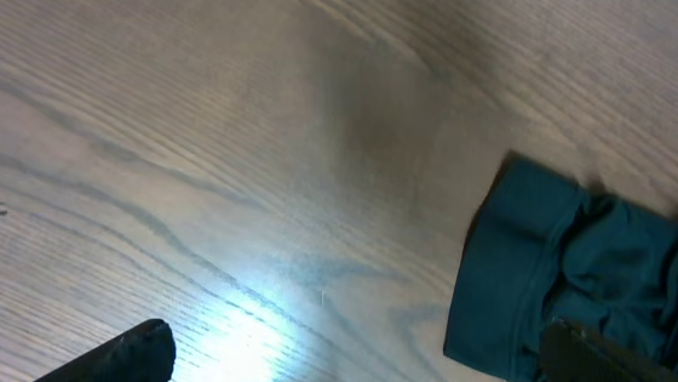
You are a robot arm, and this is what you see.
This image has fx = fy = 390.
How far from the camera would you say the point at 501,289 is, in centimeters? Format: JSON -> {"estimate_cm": 35.1}
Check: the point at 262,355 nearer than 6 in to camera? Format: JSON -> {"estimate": false}
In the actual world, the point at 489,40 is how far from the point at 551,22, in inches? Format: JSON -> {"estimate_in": 2.7}
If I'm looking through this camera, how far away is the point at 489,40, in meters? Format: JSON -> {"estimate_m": 0.373}
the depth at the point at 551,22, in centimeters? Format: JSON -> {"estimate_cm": 37.7}
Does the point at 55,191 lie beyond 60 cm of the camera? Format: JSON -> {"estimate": false}
